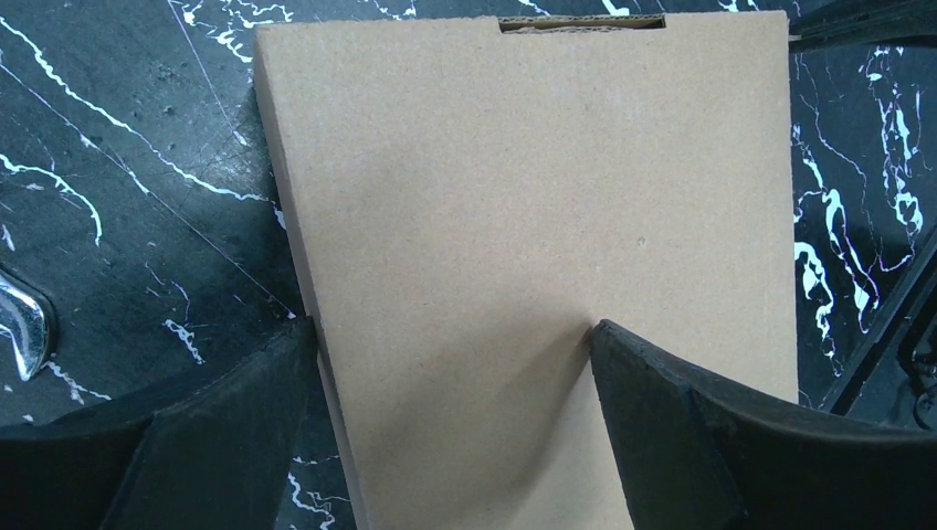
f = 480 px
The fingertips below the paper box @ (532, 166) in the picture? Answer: Yes.
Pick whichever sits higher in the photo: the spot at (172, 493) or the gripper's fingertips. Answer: The gripper's fingertips.
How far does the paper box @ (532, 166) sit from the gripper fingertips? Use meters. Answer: 0.054 m.
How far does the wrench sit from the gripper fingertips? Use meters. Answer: 0.124 m.
